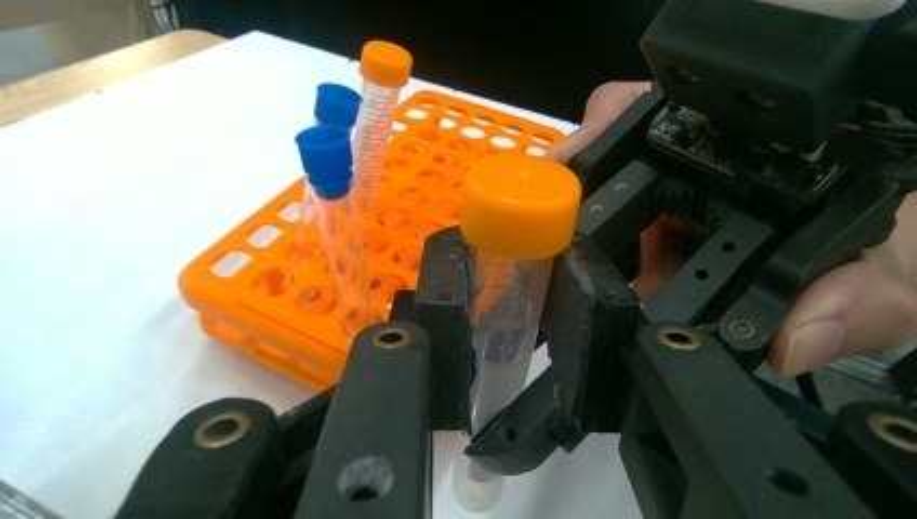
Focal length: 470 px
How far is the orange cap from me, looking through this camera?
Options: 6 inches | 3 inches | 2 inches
3 inches
